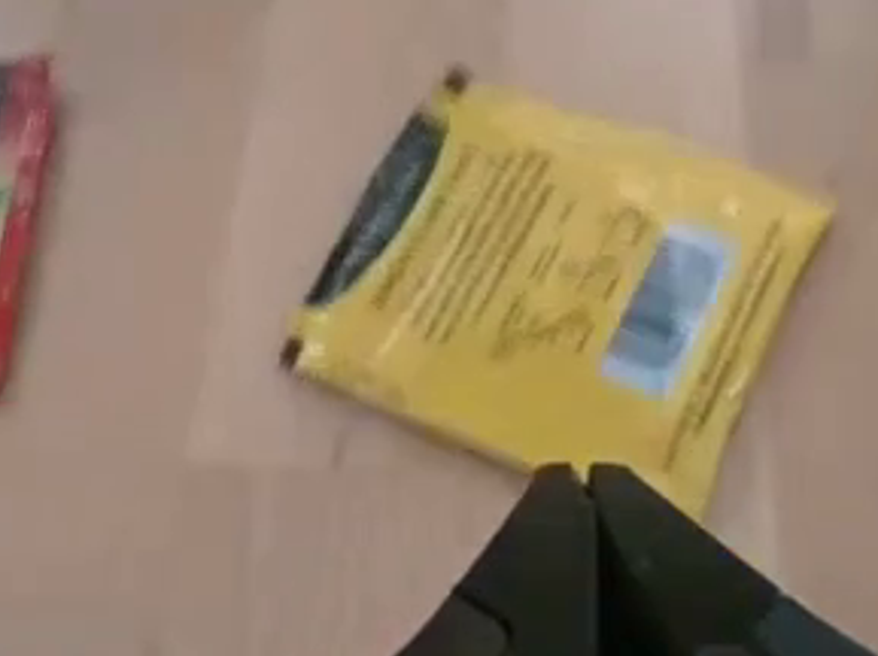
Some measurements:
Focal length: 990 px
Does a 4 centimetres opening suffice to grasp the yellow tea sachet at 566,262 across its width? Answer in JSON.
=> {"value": false}
